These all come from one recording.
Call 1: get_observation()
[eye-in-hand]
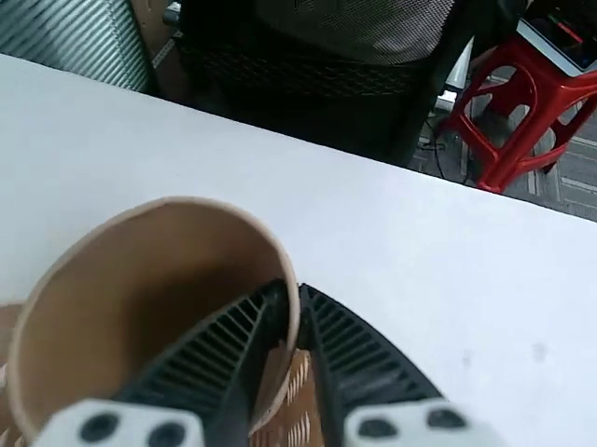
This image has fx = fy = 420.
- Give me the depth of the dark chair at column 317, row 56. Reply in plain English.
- Along the camera's viewing axis, the dark chair at column 317, row 56 is 61.4 centimetres out.
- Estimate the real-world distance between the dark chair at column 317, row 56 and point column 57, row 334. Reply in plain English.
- The estimated distance from point column 57, row 334 to the dark chair at column 317, row 56 is 55.9 centimetres.
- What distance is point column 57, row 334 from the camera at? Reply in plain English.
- The distance from the camera to point column 57, row 334 is 14.2 centimetres.
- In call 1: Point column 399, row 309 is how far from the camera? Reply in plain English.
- The z-distance from the camera to point column 399, row 309 is 36.0 centimetres.
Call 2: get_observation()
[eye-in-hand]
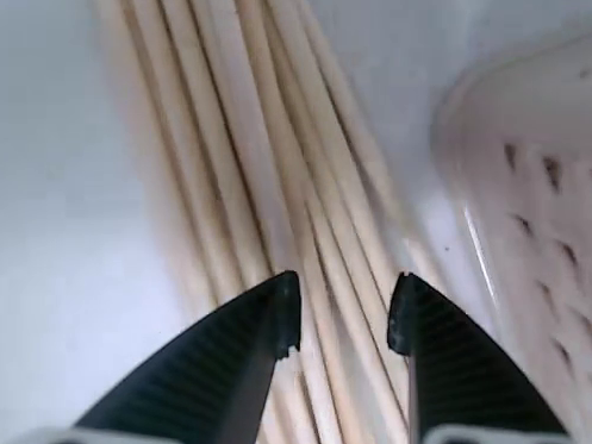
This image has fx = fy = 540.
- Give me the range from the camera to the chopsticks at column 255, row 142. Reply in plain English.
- The estimated depth of the chopsticks at column 255, row 142 from the camera is 13.5 centimetres.
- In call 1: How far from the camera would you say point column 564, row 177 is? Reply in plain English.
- The distance between the lens and point column 564, row 177 is 142.2 centimetres.
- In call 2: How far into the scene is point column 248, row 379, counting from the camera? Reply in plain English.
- Point column 248, row 379 lies at roughly 10.0 centimetres from the camera.
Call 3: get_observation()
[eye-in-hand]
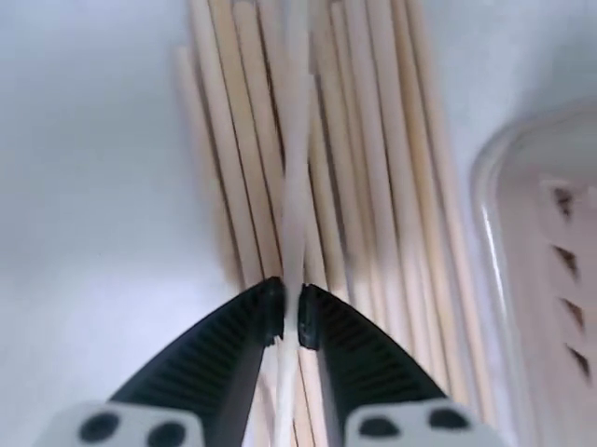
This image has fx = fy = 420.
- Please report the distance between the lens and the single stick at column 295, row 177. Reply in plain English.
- In camera coordinates, the single stick at column 295, row 177 has a depth of 13.0 centimetres.
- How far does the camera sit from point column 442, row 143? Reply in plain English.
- In this image, the depth of point column 442, row 143 is roughly 13.4 centimetres.
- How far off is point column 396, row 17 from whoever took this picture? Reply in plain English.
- From where the picture was taken, point column 396, row 17 is about 12.3 centimetres away.
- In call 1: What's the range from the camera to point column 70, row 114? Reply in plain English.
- The depth of point column 70, row 114 is 41.6 centimetres.
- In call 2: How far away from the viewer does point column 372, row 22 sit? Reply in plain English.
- Point column 372, row 22 lies at roughly 13.1 centimetres from the camera.
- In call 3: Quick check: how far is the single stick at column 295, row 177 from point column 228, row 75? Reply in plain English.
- From the single stick at column 295, row 177 to point column 228, row 75 it is 3.5 centimetres.
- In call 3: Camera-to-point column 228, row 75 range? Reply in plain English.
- The photo places point column 228, row 75 at a depth of 12.1 centimetres.
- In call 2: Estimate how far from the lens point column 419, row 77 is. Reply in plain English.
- The distance between the lens and point column 419, row 77 is 13.6 centimetres.
